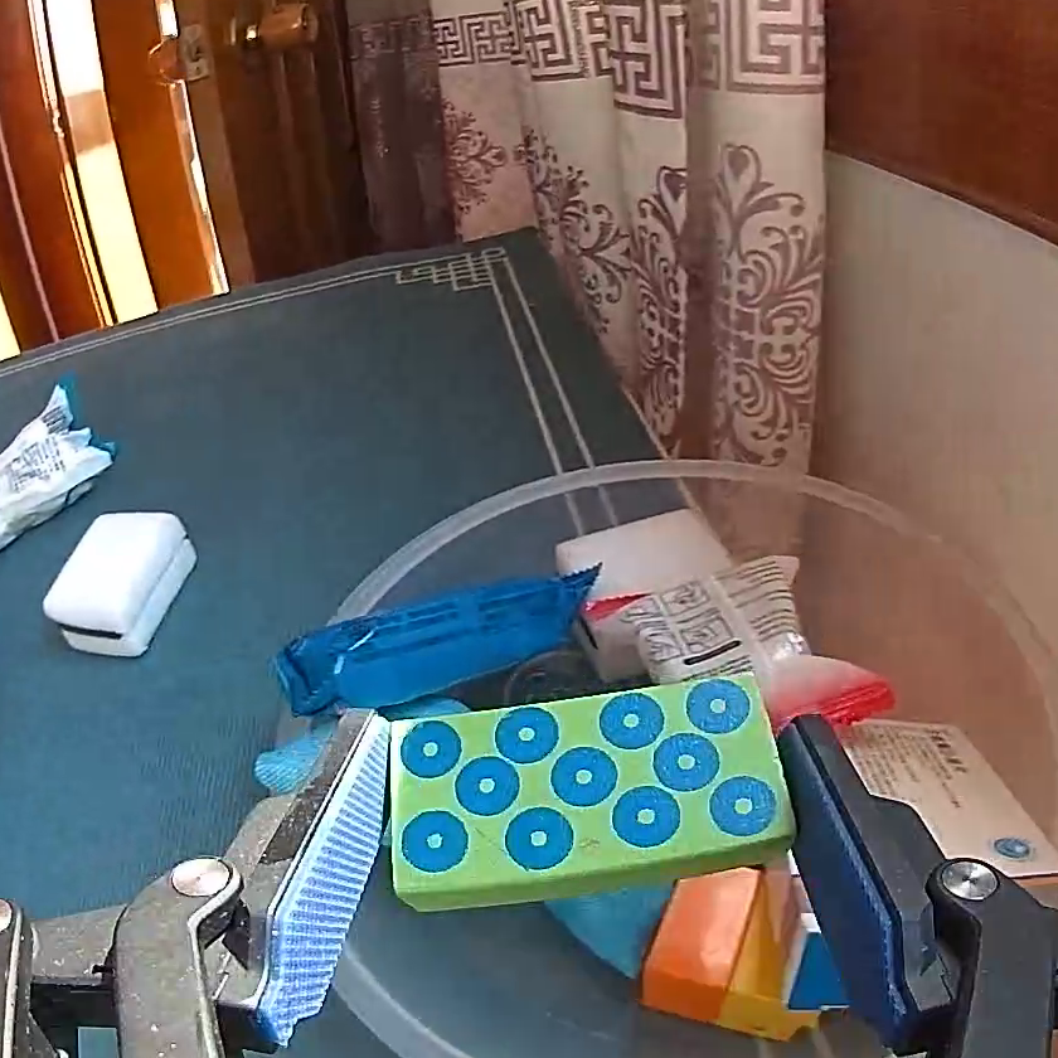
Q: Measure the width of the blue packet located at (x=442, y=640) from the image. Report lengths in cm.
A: about 2.6 centimeters
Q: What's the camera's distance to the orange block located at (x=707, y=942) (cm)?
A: about 15.0 centimeters
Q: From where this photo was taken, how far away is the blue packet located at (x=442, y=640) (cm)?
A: about 19.8 centimeters
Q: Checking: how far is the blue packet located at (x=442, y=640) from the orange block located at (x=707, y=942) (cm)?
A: about 10.0 centimeters
